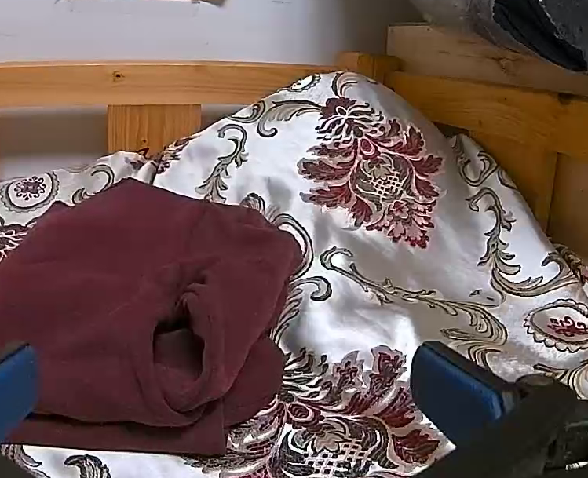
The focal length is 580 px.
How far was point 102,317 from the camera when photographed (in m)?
0.346

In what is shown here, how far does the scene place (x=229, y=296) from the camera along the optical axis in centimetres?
34.9

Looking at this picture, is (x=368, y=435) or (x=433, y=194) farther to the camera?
(x=433, y=194)

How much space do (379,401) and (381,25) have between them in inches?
26.54

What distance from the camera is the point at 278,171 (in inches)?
22.51

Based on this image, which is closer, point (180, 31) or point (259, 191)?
point (259, 191)

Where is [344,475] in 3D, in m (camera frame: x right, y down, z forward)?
(0.030, 0.131, 0.305)

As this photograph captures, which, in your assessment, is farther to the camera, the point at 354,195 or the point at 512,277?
the point at 354,195

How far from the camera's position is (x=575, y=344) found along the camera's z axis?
34.3 centimetres

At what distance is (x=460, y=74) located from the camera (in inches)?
26.70

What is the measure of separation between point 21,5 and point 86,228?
15.38 inches

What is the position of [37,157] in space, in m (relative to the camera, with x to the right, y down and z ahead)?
(-0.324, -0.102, 0.683)

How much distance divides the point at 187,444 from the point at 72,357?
8.3cm

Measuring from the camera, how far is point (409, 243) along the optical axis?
52.7 cm

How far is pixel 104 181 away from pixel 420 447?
18.18 inches

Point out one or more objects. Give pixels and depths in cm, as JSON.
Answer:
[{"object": "wooden bed rail", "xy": [61, 89], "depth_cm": 65.0}]

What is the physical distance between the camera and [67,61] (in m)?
0.649

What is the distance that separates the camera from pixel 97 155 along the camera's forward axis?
710 millimetres
